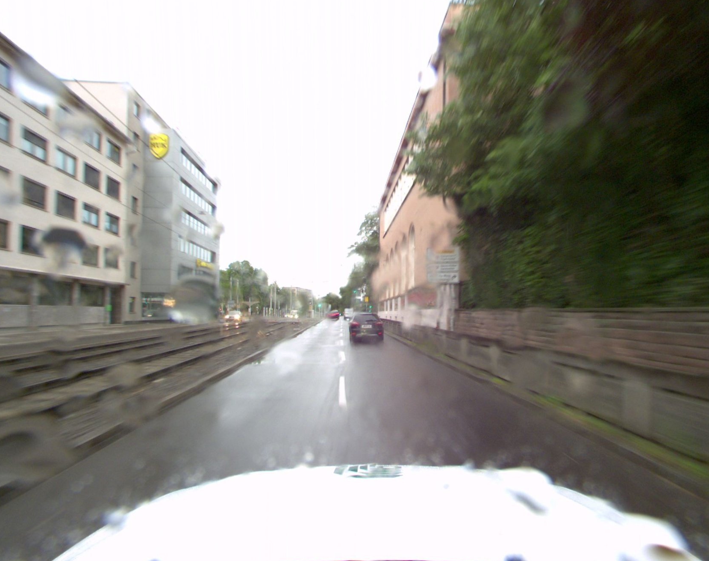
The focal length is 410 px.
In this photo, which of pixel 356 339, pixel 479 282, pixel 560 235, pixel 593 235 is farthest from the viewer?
pixel 356 339

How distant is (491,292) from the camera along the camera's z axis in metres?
15.3

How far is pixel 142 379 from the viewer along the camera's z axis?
8.89 metres

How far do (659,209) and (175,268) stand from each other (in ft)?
137

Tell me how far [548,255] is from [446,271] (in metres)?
8.01

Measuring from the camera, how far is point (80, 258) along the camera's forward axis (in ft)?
104

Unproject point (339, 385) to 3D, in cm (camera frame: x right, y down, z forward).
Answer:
(-28, 211, 830)

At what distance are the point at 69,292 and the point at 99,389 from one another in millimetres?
27320

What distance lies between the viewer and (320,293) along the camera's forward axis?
3027 inches

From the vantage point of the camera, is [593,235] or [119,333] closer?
[593,235]

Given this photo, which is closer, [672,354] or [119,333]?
[672,354]

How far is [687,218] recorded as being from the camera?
7.06 meters

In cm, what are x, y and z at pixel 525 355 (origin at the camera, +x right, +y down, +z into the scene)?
(306, 133, 727)

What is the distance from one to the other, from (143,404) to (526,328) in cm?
975

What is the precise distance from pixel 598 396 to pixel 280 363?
8548 millimetres

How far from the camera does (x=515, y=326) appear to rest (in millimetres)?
12486

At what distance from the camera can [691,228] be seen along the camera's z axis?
22.3 ft

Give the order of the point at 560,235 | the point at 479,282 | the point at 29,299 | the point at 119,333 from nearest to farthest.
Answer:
the point at 560,235
the point at 479,282
the point at 29,299
the point at 119,333

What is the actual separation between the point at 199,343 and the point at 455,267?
12287mm

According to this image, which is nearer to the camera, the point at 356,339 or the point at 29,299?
the point at 356,339

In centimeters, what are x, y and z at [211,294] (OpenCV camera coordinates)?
(-1834, 187, 5378)

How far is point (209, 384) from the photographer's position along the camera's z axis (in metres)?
8.82

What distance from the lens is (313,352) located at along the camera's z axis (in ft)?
49.8
